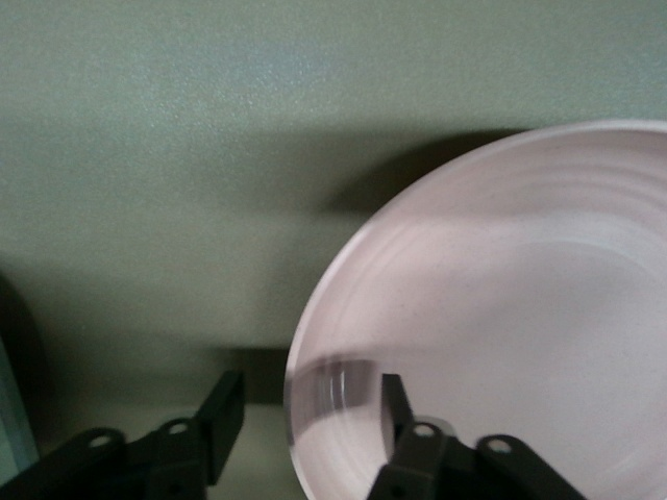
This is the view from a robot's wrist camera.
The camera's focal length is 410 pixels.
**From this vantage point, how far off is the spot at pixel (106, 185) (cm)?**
14.5 cm.

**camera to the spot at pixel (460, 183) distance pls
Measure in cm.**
14.1 cm.

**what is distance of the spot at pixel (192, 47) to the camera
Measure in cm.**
13.2 cm.

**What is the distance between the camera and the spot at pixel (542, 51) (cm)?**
12.9 cm.

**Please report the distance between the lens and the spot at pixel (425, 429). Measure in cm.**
11.6 cm.

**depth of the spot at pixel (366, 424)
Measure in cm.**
16.9 cm.

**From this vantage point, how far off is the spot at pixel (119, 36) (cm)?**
13.1 cm.

